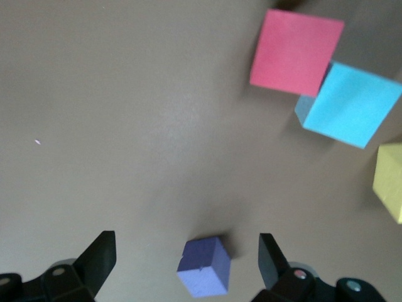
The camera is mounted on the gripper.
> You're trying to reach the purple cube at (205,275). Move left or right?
Right, judging by the image.
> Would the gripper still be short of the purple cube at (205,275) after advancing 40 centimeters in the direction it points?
No.
